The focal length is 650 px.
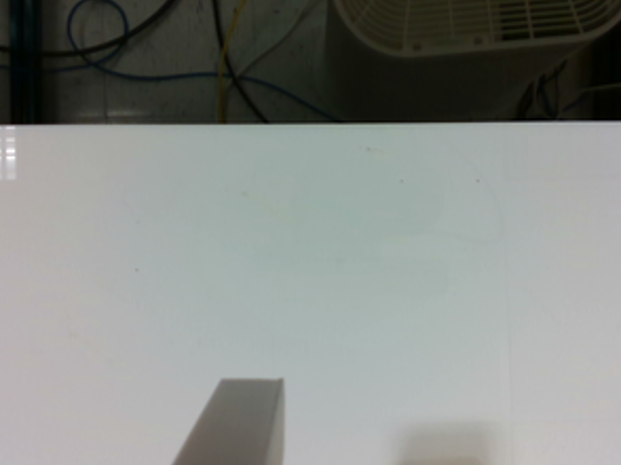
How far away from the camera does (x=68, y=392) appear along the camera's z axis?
13.05 inches

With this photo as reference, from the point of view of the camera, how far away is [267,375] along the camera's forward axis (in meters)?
0.331

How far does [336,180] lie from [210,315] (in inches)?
3.73

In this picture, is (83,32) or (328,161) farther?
(83,32)

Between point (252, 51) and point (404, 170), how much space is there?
1012mm

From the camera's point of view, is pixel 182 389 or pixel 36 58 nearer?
pixel 182 389

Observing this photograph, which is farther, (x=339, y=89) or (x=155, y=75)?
(x=155, y=75)

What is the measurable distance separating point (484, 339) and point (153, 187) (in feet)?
0.611

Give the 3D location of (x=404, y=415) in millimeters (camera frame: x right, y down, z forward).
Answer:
(48, 93, 331)

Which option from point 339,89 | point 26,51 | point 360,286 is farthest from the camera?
point 26,51

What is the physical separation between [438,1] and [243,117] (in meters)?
0.532

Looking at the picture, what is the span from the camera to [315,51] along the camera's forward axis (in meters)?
1.275

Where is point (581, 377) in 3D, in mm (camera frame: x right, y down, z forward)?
(138, 74, 332)

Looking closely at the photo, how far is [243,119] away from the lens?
4.190 feet

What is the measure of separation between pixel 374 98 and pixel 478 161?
2.432 ft

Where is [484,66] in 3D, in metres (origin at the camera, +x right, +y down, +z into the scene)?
(0.242, -0.230, 0.901)

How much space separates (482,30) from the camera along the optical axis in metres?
0.842

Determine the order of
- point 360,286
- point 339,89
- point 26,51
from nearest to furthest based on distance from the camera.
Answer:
point 360,286 → point 339,89 → point 26,51

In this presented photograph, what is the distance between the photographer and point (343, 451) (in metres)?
0.332

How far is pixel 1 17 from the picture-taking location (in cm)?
126.6

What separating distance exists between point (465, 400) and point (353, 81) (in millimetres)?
757

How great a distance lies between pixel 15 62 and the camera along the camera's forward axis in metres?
1.258

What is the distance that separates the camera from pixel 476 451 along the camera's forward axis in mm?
332
